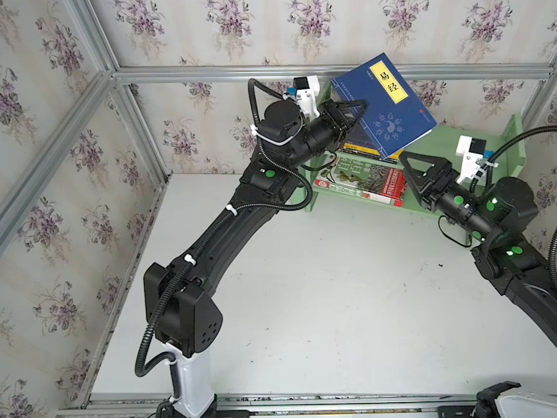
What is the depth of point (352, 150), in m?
0.895
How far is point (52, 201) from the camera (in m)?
0.769
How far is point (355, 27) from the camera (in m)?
0.939
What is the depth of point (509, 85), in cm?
105.2
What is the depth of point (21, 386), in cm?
67.8
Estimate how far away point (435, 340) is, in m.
0.878
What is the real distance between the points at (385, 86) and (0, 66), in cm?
71.6
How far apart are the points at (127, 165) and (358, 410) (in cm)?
93.0
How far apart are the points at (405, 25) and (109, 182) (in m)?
0.903
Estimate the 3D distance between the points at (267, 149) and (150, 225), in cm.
72.1
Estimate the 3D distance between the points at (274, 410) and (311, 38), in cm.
93.0
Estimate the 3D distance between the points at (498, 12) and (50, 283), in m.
1.243
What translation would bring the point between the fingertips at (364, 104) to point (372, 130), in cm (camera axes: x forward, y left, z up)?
-1.3, -1.4, -5.3
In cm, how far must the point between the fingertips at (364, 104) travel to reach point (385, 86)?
6.1
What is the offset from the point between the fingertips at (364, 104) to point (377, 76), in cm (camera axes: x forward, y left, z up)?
1.8, -2.8, 6.2
